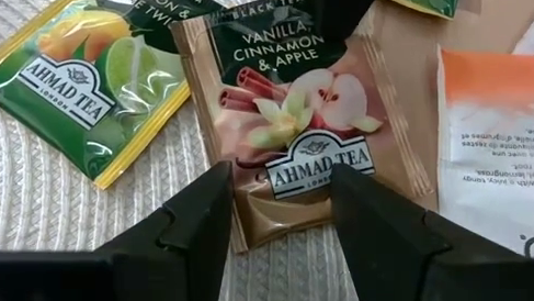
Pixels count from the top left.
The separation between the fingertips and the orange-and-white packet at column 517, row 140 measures 7.6 centimeters.
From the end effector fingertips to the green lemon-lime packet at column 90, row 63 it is 7.6 centimeters.
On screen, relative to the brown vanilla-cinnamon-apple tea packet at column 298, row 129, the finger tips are lower.
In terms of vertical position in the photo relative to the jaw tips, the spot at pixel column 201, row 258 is further down.
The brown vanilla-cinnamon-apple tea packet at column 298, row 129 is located 1.7 centimeters from the end effector's fingertips.
